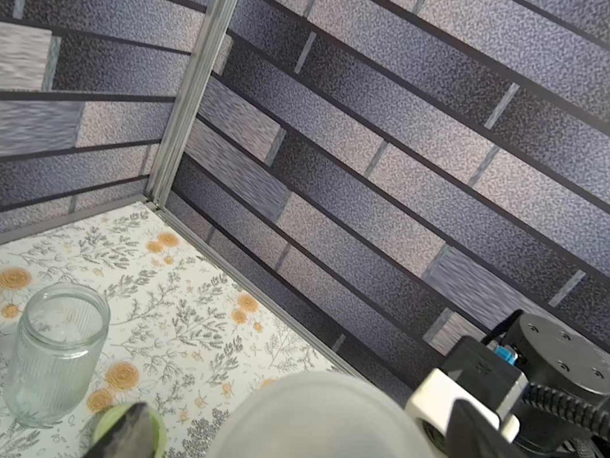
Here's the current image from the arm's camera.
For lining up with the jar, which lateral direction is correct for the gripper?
left
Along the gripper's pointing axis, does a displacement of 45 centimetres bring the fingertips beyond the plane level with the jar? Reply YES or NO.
YES
